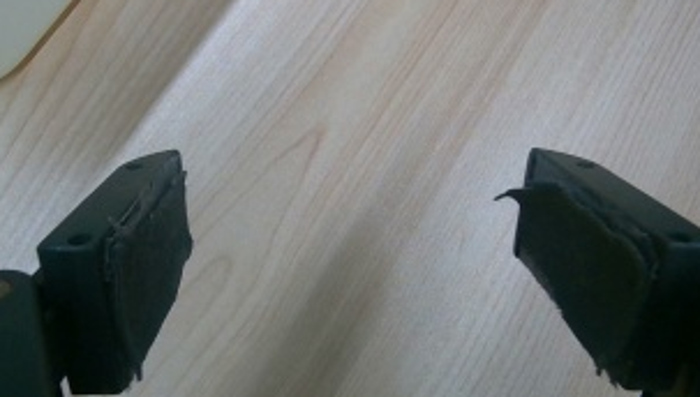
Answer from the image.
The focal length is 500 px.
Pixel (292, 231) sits 15.4 cm from the camera.
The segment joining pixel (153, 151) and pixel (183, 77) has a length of 2.7 cm.
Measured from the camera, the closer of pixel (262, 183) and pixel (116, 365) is pixel (116, 365).
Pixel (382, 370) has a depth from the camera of 14.9 cm.
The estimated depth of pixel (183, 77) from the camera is 16.0 cm.
